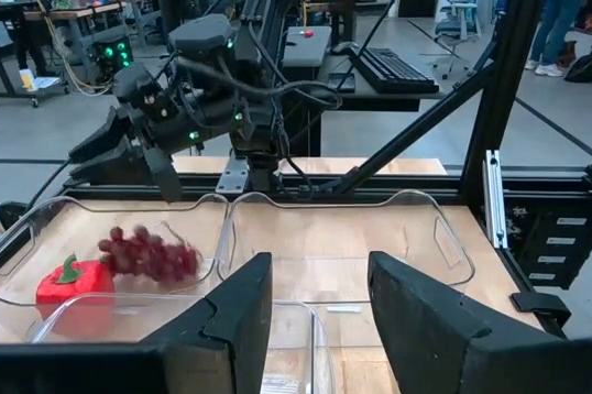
**Find the left/right offset of the pepper relative to the tips of the gripper. Tell me briefly.**
Looks like 23.7 centimetres left.

**Report the distance the pepper lies ahead of the fingertips along the gripper's heading. Tell me briefly.**
About 23.7 centimetres, forward only.

